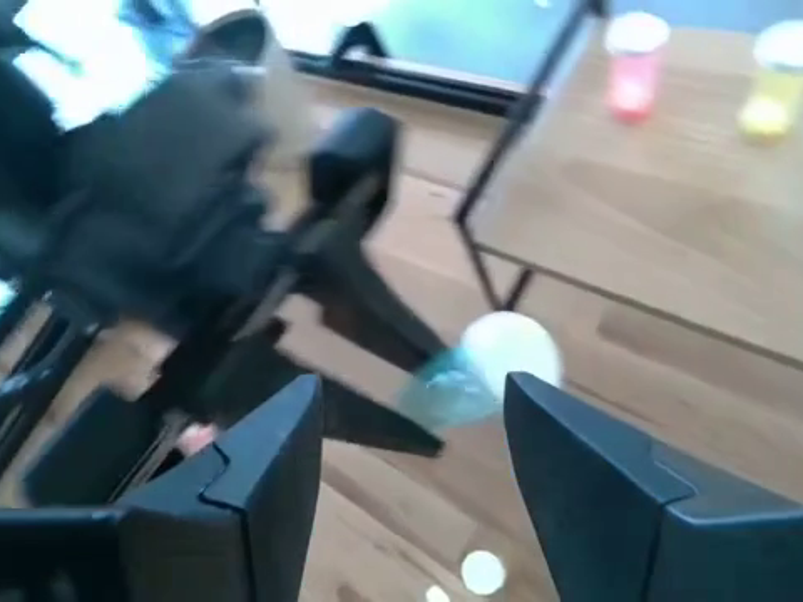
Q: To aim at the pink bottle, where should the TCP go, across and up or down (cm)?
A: 13.8 to the right; 9.1 up
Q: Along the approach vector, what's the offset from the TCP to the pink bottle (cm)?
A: 24.0
